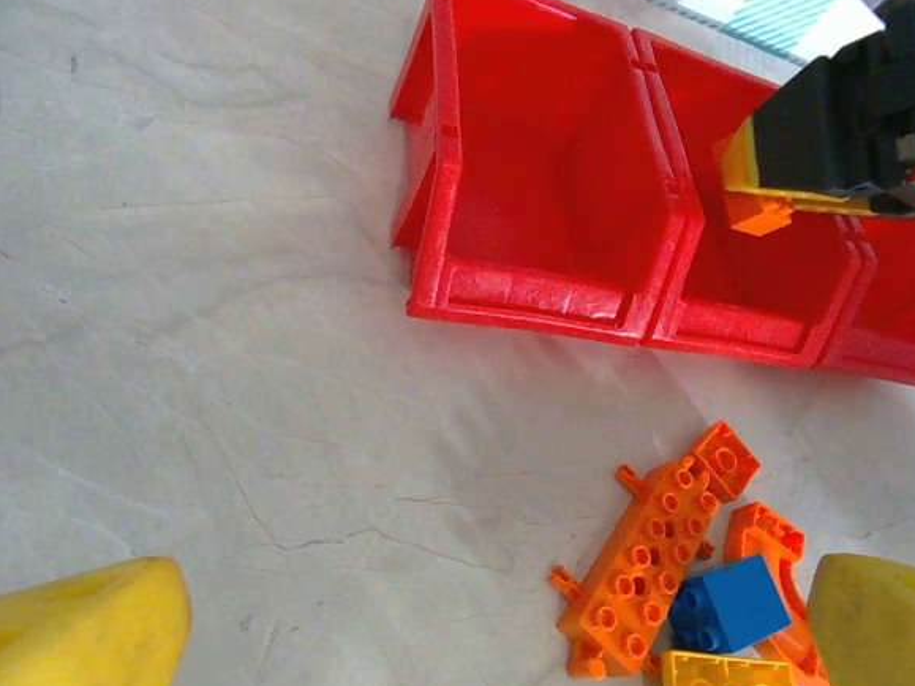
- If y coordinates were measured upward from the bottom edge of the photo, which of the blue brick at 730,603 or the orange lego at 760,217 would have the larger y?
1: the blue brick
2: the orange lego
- 2
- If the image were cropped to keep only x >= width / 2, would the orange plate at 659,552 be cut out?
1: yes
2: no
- 2
